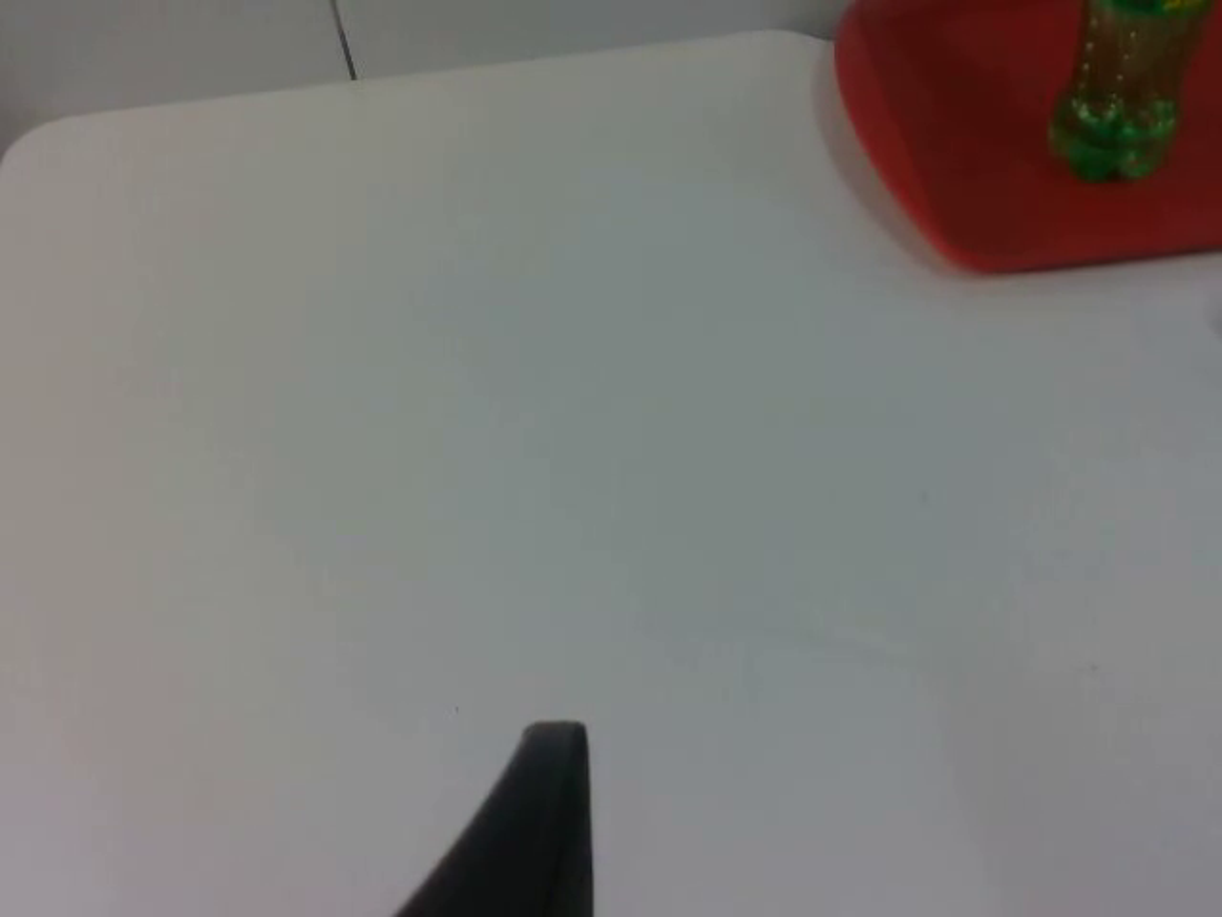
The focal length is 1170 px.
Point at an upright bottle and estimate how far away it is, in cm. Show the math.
Location: (1121, 86)
Edges: (1073, 70), (1176, 98)
Size in pixels = sqrt((1176 - 1073)^2 + (98 - 70)^2) = 107 px
Real size ≈ 5.3 cm
Depth = focal length * real size / size in pixels = 1170 * 5.3 / 107 = 58.0 cm
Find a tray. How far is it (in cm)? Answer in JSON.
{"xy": [993, 172], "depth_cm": 63.1}
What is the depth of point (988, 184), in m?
0.625
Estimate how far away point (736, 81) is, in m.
0.712
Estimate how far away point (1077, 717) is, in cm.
43.0
